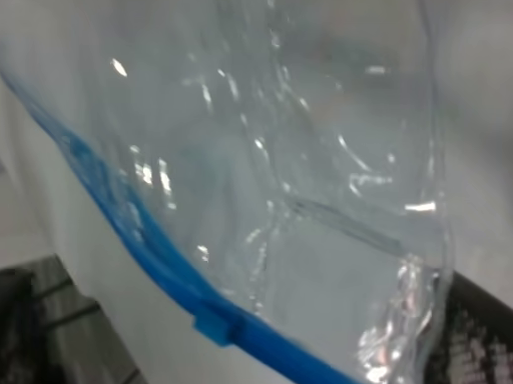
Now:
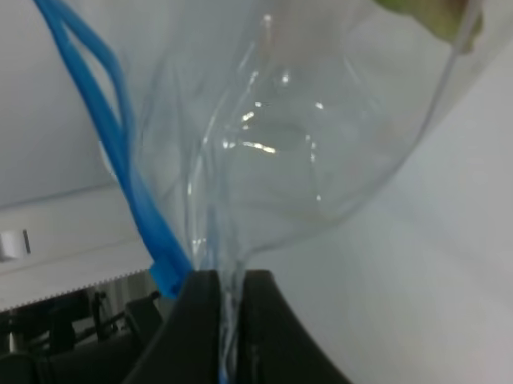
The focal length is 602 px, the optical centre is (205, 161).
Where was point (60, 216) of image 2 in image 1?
out of view
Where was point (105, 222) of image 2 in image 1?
[14, 204]
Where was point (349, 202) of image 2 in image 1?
[175, 206]
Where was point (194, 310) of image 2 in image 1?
on the gripper
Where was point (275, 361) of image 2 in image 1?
on the gripper
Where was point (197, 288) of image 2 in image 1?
on the gripper
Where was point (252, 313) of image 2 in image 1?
on the gripper
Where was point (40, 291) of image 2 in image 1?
out of view
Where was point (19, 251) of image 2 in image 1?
out of view
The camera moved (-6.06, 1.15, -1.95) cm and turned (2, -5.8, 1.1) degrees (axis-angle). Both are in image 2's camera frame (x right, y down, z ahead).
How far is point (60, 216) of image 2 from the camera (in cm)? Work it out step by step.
Match in image 1: out of view, so can't triangulate
Estimated depth ≈ 161.6 cm
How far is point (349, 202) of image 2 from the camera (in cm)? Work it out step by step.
Match in image 1: (175, 206)
Lens distortion: small
With the camera's turn undone = (175, 206) rotated by (-2, 5.8, -1.1) degrees = (237, 227)
Shift in x = 237 − 349 = -112 px
Pixels from centre = 237 − 205 = 32 px
Depth = (focal length × move right − pixels from centre × move ahead) ÷ shift = (602 × (-6.06) − 32 × (-1.95)) ÷ (-112) = (-3648.12 − (-62.4)) ÷ (-112) = -3585.72 ÷ (-112) = 32.0 cm
